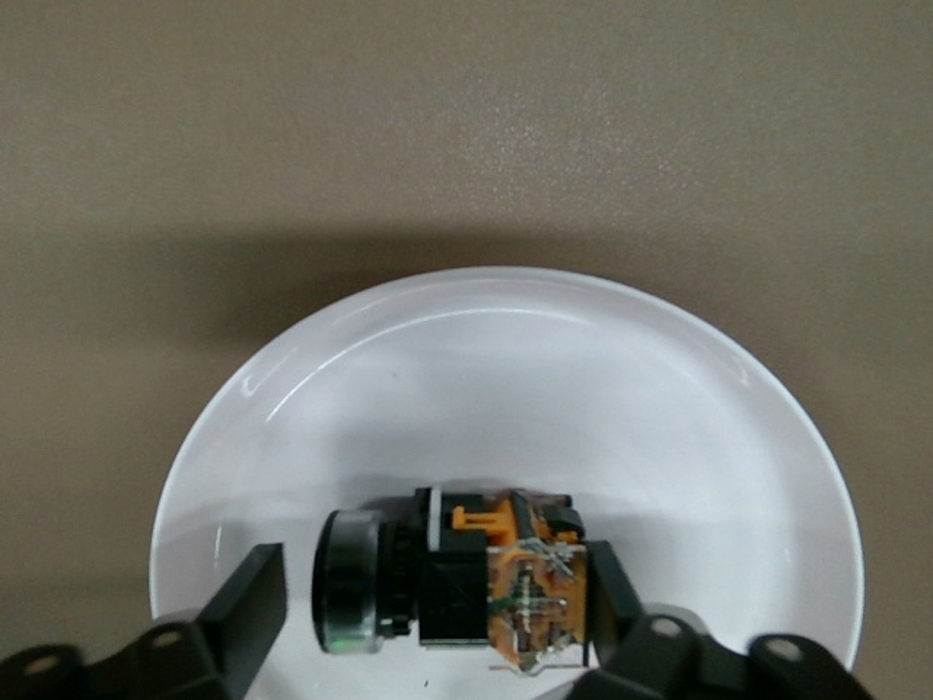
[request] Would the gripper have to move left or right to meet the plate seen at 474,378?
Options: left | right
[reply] right
